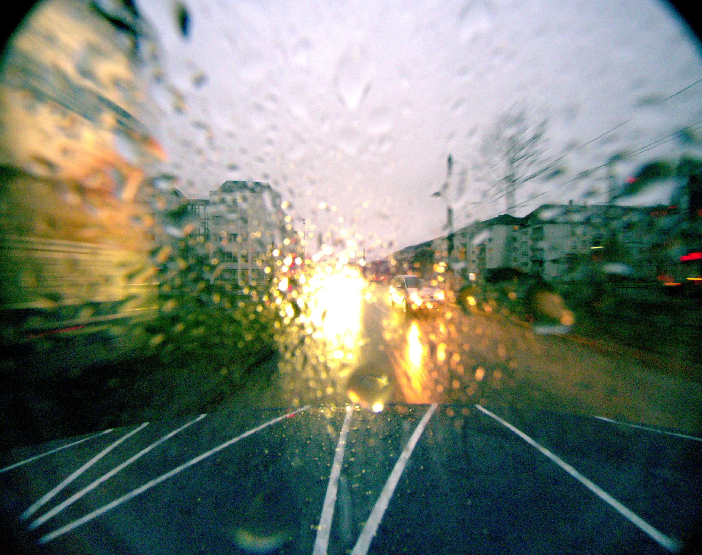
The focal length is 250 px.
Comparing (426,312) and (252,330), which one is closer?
(252,330)

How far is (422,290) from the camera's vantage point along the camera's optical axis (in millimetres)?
11032

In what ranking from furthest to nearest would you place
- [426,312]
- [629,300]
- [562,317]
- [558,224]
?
[558,224], [629,300], [426,312], [562,317]

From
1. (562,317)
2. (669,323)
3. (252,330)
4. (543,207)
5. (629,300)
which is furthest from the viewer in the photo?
(543,207)

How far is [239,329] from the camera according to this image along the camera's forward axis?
6.98m

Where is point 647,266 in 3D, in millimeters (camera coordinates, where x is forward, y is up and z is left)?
(61394, 3354, -73512)

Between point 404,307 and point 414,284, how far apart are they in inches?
46.7

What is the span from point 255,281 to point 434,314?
46062 mm

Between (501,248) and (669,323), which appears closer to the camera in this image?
(669,323)

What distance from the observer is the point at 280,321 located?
27.0 ft

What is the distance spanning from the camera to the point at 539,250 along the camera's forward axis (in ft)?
197

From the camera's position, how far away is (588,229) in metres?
58.8

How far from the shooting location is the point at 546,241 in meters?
57.2

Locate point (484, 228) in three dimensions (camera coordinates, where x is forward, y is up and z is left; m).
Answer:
(67.70, 14.10, -36.37)

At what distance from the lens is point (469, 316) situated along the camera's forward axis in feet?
32.2

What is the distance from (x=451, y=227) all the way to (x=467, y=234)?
70.6 metres

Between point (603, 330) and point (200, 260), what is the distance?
55.6 feet

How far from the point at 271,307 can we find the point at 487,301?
1217 cm

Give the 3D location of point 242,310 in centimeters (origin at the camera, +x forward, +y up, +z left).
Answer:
(1131, -138, 506)

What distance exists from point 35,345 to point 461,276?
84.8m

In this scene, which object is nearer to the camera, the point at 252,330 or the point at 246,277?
the point at 252,330

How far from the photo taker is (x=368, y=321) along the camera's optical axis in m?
9.30

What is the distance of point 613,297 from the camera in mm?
14630
